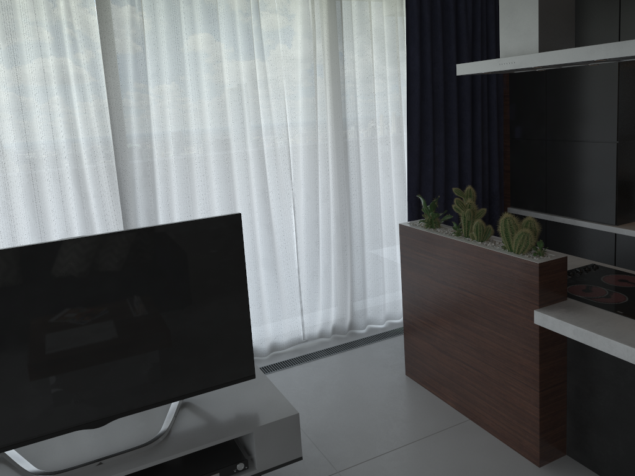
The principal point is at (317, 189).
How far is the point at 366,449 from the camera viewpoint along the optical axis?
2.70m

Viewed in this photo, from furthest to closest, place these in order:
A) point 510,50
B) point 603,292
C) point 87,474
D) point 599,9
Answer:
1. point 599,9
2. point 510,50
3. point 603,292
4. point 87,474

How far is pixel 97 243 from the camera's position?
76.5 inches

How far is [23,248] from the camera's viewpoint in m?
1.84

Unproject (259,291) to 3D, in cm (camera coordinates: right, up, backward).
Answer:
(-39, -69, -368)

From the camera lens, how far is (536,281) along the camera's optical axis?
2.37 metres

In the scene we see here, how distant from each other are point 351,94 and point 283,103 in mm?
531

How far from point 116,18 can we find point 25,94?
2.12 feet

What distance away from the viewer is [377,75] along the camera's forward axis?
13.0 ft

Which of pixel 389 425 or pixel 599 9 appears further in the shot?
pixel 599 9

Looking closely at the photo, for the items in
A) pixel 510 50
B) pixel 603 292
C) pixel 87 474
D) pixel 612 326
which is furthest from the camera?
pixel 510 50

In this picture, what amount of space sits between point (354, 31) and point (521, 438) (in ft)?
8.88

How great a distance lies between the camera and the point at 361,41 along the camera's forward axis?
3.84m

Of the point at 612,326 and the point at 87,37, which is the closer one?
the point at 612,326

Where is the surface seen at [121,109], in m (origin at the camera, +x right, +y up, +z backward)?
(-1.14, 0.46, -3.17)

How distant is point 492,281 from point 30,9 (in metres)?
2.79

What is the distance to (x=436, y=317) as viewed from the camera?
3.04 metres

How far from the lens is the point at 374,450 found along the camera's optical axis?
8.83ft

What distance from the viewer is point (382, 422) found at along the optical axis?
292 cm

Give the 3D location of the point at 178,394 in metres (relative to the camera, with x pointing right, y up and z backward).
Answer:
(-0.54, -0.80, -2.14)

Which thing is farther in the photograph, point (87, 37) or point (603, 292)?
point (87, 37)

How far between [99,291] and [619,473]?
7.39ft

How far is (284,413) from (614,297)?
5.02ft
